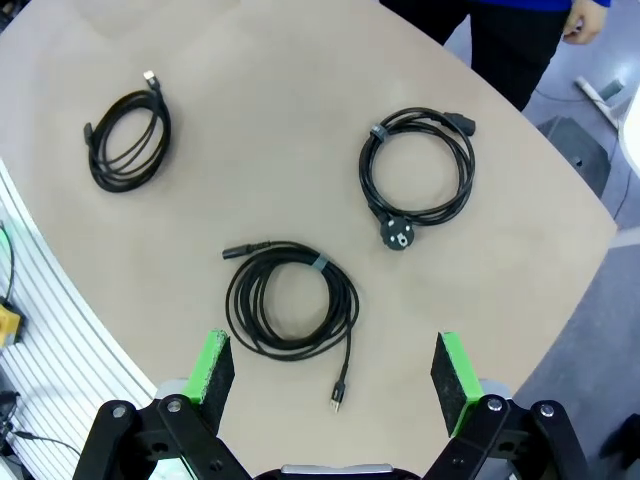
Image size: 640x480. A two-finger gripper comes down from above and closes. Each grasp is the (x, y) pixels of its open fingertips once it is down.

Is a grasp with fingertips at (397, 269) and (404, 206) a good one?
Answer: No

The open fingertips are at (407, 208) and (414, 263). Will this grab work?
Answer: No

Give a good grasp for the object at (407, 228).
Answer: [[359, 240], [426, 232]]

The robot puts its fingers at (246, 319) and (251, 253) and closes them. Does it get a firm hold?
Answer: No

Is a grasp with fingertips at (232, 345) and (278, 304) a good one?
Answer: Yes

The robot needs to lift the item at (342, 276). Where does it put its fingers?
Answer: [[265, 231], [282, 280]]

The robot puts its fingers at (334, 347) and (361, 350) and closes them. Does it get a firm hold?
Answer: No

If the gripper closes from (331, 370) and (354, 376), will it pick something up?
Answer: Yes

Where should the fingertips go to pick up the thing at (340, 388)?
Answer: [[327, 375], [354, 380]]

